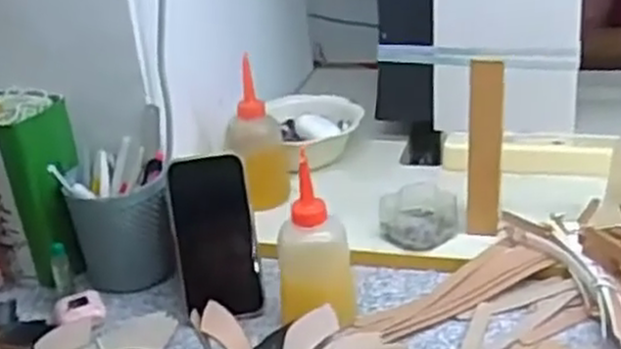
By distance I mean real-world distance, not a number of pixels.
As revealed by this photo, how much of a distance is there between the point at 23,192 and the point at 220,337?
252mm

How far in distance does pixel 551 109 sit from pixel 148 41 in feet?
1.507

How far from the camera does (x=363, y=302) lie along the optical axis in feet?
2.282

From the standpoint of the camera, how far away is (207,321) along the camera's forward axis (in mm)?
610

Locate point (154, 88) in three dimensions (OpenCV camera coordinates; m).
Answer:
(-0.150, -0.082, 0.744)

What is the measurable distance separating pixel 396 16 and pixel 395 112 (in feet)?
0.378

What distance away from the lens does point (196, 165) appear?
68.2cm

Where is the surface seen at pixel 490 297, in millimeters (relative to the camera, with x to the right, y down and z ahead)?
(155, 106, 669)

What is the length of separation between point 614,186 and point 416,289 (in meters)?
0.207

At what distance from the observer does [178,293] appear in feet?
2.335

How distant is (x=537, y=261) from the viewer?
69.4 cm

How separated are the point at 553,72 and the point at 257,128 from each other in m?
0.342

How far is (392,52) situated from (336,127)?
0.110 meters

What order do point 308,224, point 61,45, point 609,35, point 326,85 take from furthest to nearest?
point 326,85
point 609,35
point 61,45
point 308,224

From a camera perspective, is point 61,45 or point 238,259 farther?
point 61,45

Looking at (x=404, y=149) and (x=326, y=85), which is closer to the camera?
(x=404, y=149)

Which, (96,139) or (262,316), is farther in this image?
(96,139)

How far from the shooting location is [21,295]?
75.9 cm

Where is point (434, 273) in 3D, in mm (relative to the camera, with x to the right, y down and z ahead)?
(115, 91, 717)

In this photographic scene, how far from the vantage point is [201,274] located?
684mm

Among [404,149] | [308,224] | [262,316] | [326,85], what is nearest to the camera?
[308,224]

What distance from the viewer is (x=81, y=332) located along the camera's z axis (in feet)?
2.196

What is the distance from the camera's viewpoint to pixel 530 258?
0.697m
